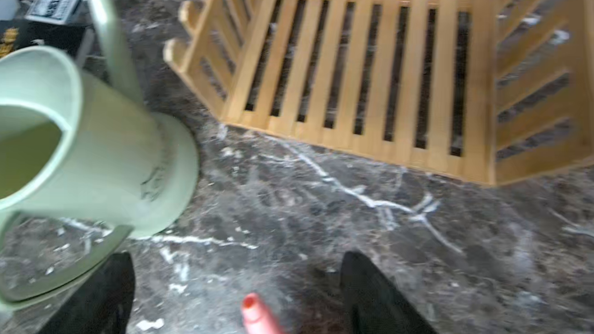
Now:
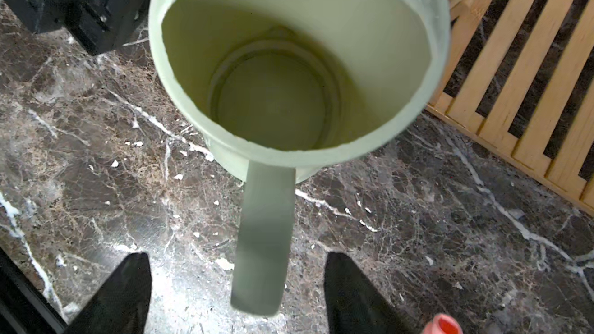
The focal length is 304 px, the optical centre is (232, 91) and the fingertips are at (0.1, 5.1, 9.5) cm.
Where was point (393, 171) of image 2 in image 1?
[258, 191]
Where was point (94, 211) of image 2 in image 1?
[37, 318]
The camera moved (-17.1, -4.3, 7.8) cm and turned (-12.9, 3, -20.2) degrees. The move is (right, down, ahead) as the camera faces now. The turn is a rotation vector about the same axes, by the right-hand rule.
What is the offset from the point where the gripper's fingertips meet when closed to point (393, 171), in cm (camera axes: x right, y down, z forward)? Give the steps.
Same point in image 1: (258, 191)
Lens distortion: small
With the camera's turn undone = (258, 191) rotated by (12.9, -3, 20.2) degrees = (219, 120)
Shift in x = 219 - 393 = -174 px
Pixels from centre = 219 - 232 = -13 px
Depth = (focal length * move right - pixels from centre * move ahead) / shift = (304 * (-17.1) - (-13) * 7.8) / (-174) = (-5198.4 - (-101.4)) / (-174) = -5097 / (-174) = 29.3 cm
Right of the camera ≈ 15.5 cm
Down from the camera ≈ 7.2 cm
Offset = (right, down, depth) - fingertips = (15.5, 7.2, 29.3) - (0.1, 5.1, 9.5) = (15.4, 2.1, 19.8) cm
Would the fingertips close on that exact spot? no
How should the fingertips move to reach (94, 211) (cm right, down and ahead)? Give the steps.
Same point in image 1: (37, 318)
Lens distortion: small
With the camera's turn undone = (37, 318) rotated by (12.9, -3, 20.2) degrees = (-15, 159)
Shift in x = -15 - 94 = -109 px
Pixels from centre = -15 - 232 = -247 px
Depth = (focal length * move right - pixels from centre * move ahead) / shift = (304 * (-17.1) - (-247) * 7.8) / (-109) = (-5198.4 - (-1926.6)) / (-109) = -3271.8 / (-109) = 30.0 cm
Right of the camera ≈ -13.7 cm
Down from the camera ≈ 11.1 cm
Offset = (right, down, depth) - fingertips = (-13.7, 11.1, 30.0) - (0.1, 5.1, 9.5) = (-13.8, 6.0, 20.5) cm
Would the fingertips close on that exact spot? no
